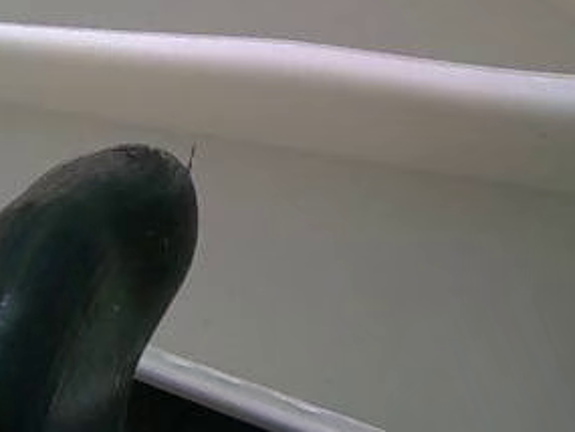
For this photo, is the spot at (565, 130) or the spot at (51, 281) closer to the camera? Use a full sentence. Between the spot at (51, 281) and the spot at (565, 130), the nearer to the camera turns out to be the spot at (51, 281).
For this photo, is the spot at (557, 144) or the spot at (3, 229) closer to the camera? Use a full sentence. Between the spot at (3, 229) and the spot at (557, 144), the nearer to the camera turns out to be the spot at (3, 229).
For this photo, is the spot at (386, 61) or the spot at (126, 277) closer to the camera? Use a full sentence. Between the spot at (126, 277) and the spot at (386, 61), the nearer to the camera turns out to be the spot at (126, 277).
